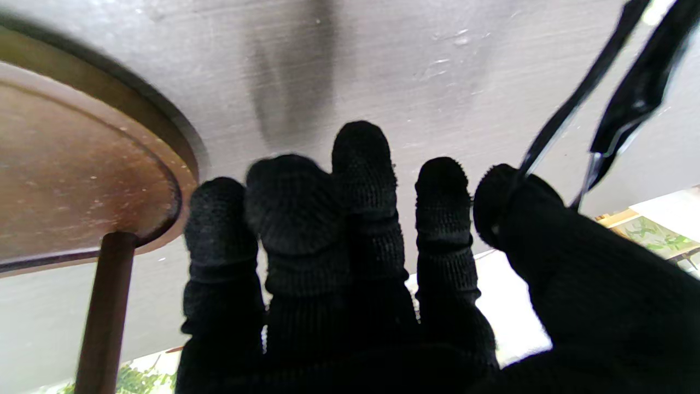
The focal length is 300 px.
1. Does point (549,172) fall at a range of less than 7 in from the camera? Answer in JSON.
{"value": false}
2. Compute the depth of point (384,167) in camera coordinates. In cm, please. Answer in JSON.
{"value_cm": 8.4}
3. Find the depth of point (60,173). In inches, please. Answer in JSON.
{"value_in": 4.4}
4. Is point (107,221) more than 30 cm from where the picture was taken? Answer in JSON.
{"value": false}
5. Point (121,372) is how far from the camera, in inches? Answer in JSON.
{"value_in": 16.1}
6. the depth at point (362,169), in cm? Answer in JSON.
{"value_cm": 8.2}
